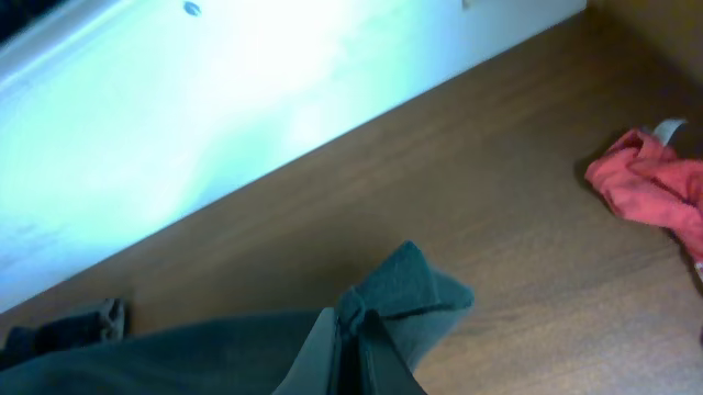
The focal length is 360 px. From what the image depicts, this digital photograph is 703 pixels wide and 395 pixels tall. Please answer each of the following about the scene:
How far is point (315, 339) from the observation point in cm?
7.3

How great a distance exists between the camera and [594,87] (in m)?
0.556

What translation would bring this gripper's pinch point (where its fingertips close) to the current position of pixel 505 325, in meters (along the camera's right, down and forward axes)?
(0.205, 0.133, 0.367)

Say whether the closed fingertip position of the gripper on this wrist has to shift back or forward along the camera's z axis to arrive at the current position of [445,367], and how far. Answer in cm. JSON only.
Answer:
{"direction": "forward", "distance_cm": 37.2}

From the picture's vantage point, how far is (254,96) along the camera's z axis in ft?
1.871

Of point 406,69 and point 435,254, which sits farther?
point 406,69

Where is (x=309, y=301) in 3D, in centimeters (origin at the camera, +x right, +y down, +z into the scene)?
(-6.3, 16.9, 57.6)

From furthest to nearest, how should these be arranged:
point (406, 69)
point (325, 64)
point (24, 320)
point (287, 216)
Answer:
point (24, 320)
point (287, 216)
point (406, 69)
point (325, 64)

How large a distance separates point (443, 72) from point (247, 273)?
508mm

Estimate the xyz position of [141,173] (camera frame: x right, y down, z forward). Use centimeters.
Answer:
(-37.0, -4.0, 63.3)

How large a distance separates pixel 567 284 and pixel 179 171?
64.7 cm

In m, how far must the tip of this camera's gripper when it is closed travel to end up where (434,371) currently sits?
0.438

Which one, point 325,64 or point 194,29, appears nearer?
point 194,29

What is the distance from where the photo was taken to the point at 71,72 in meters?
0.459

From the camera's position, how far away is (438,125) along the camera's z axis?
630mm

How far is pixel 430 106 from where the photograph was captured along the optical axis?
25.75 inches

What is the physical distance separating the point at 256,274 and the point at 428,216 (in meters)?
0.318

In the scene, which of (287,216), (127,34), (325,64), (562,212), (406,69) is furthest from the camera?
(287,216)

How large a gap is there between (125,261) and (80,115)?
1.251 feet

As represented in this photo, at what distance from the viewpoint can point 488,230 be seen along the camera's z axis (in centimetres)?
52.1

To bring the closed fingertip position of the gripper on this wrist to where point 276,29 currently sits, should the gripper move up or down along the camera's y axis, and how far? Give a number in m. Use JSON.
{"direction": "up", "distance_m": 0.267}

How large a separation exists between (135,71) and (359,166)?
373mm

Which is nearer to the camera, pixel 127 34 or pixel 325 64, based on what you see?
pixel 127 34

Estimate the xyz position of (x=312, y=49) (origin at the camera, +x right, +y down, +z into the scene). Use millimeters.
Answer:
(-54, -220, 532)

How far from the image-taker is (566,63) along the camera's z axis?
59.2 centimetres

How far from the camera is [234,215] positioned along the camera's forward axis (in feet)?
2.338

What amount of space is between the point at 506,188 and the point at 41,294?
1033mm
